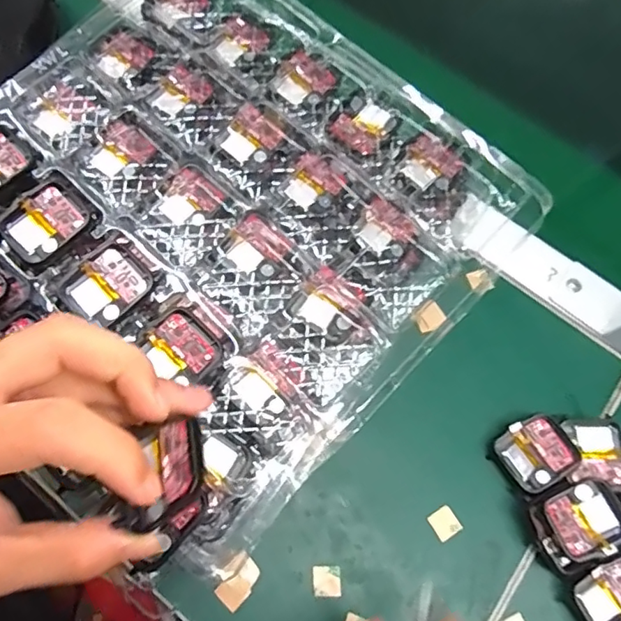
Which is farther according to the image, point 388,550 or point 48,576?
point 388,550

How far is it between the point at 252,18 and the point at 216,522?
11.53 inches

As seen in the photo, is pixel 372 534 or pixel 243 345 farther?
pixel 372 534

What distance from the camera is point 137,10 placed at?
338 millimetres

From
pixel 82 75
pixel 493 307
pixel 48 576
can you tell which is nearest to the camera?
pixel 48 576

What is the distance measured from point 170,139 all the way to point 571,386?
30.3cm

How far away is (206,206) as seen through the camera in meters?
0.303

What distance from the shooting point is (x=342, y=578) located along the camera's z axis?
12.26 inches

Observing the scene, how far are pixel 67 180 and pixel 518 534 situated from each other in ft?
1.089

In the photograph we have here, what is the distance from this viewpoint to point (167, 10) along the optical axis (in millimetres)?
343

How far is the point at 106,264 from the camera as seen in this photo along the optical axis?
0.269 metres

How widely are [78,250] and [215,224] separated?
0.245 ft

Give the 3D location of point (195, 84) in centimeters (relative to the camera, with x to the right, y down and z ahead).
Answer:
(-7.1, -13.8, 32.1)

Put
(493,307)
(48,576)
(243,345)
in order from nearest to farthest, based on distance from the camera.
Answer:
(48,576) < (243,345) < (493,307)

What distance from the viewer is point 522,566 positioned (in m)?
0.332

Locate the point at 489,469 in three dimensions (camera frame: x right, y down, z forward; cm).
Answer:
(10.7, 9.8, 34.9)

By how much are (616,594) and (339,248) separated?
0.251m

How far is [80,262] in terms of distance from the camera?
267 mm

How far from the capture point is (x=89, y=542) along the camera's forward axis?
0.182m

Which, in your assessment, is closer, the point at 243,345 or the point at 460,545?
the point at 243,345

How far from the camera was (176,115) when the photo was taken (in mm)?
314

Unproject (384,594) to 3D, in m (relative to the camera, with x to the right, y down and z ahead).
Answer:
(0.039, 0.160, 0.312)

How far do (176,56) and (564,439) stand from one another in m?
0.334
